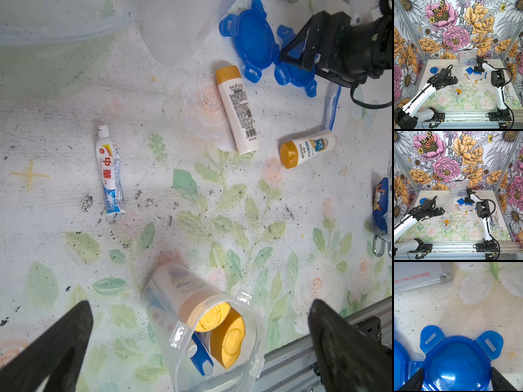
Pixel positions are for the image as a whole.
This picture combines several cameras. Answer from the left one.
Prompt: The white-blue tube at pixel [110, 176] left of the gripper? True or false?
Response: true

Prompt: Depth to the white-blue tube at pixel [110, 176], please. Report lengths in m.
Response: approx. 0.245 m

